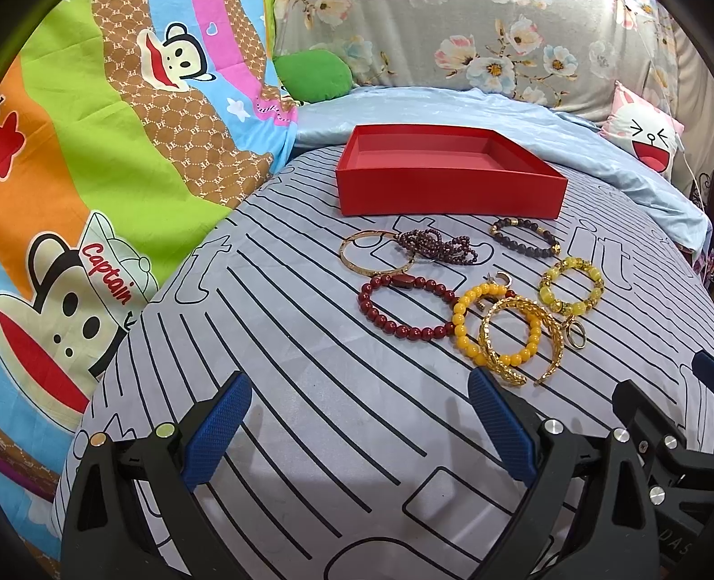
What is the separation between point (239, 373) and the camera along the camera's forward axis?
0.11 m

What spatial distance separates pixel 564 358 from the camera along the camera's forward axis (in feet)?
0.45

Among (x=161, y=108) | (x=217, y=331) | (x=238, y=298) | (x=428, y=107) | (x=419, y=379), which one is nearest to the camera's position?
(x=419, y=379)

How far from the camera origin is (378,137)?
0.41 meters

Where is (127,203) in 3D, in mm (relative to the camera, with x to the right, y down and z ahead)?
(-268, -102, 231)

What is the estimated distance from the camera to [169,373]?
0.489 ft

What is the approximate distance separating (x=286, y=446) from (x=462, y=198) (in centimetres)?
24.6

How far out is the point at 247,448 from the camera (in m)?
0.12

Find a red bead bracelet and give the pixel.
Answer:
(404, 310)

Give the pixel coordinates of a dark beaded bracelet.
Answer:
(525, 237)

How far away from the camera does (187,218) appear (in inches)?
11.55

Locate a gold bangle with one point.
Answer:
(377, 258)

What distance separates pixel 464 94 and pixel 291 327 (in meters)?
1.11

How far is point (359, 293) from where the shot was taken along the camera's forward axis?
0.19 metres

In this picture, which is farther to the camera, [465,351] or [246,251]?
[246,251]

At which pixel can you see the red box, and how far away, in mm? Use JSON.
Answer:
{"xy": [447, 196], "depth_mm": 242}

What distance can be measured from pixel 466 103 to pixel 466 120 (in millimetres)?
379

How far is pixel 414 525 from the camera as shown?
0.09m

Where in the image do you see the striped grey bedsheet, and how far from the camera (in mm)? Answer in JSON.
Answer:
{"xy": [311, 381], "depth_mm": 146}

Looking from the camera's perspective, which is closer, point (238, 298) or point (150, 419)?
point (150, 419)

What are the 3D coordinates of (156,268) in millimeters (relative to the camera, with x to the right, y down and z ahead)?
(-231, -25, 259)

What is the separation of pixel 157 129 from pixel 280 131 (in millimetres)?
258
